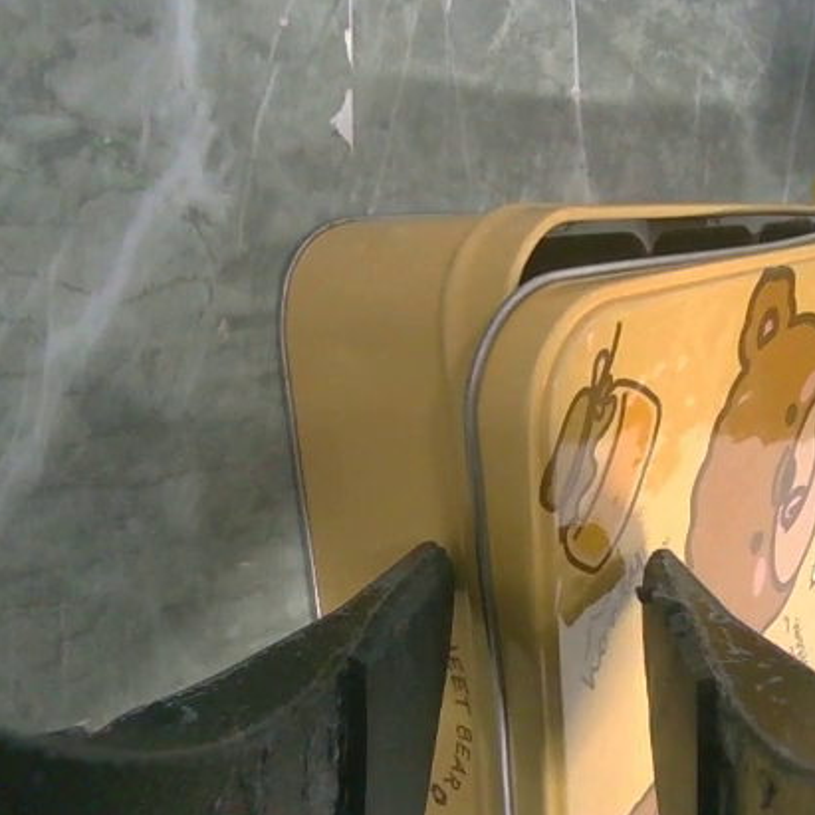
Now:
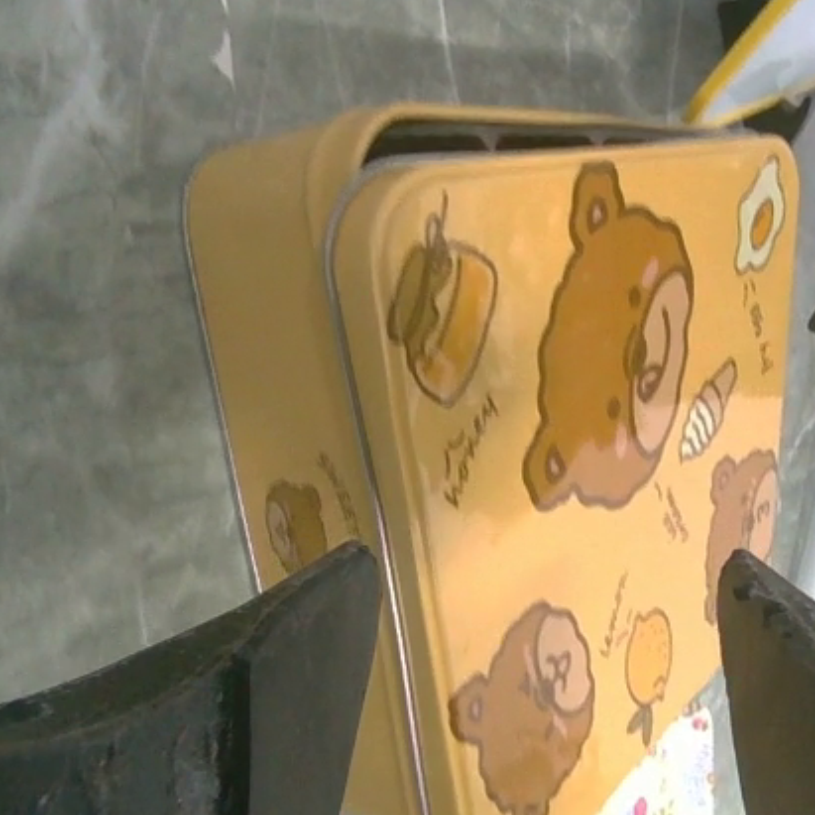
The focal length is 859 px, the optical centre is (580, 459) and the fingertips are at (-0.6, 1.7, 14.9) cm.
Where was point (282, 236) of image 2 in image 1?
[408, 353]
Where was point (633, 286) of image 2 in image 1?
[791, 404]
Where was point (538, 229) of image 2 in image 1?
[708, 351]
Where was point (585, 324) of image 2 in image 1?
[741, 454]
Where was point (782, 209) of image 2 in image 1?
out of view
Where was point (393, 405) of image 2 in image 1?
[539, 581]
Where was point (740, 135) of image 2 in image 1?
out of view
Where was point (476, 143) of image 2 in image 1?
[635, 243]
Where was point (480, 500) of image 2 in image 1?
[616, 674]
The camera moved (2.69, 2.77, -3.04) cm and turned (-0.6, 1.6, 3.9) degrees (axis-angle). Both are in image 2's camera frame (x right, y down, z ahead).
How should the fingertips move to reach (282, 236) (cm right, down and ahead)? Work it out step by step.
In image 1: (408, 353)
Lens distortion: small
With the camera's turn undone = (408, 353) rotated by (0.6, -1.6, -3.9) degrees = (375, 356)
Disparity in y = 356 - 236 = 120 px
Pixels from centre = 356 - 459 = -103 px
Depth = (focal length * move down - pixels from centre * move ahead) / disparity = (859 * 2.77 - (-103) * (-3.04)) / 120 = (2379.43 - 313.12) / 120 = 2066.31 / 120 = 17.2 cm
Right of the camera = (x - centre x) * depth / focal length = (282 - 580) * 17.2 / 859 = -6.0 cm
Down from the camera = (y - centre y) * depth / focal length = (236 - 459) * 17.2 / 859 = -4.5 cm
Offset = (right, down, depth) - fingertips = (-6.0, -4.5, 17.2) - (-0.6, 1.7, 14.9) = (-5.4, -6.2, 2.3) cm
Between the fingers? no
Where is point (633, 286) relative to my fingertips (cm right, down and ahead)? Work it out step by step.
In image 1: (791, 404)
Lens distortion: small
With the camera's turn undone = (791, 404) rotated by (0.6, -1.6, -3.9) degrees = (761, 382)
Disparity in x = 761 - 633 = 128 px
Pixels from centre = 761 - 580 = 181 px
Depth = (focal length * move right - pixels from centre * move ahead) / disparity = (859 * 2.69 - 181 * (-3.04)) / 128 = (2310.71 - (-550.24)) / 128 = 2860.95 / 128 = 22.4 cm
Right of the camera = (x - centre x) * depth / focal length = (633 - 580) * 22.4 / 859 = 1.4 cm
Down from the camera = (y - centre y) * depth / focal length = (286 - 459) * 22.4 / 859 = -4.5 cm
Offset = (right, down, depth) - fingertips = (1.4, -4.5, 22.4) - (-0.6, 1.7, 14.9) = (2.0, -6.2, 7.5) cm
Between the fingers? no
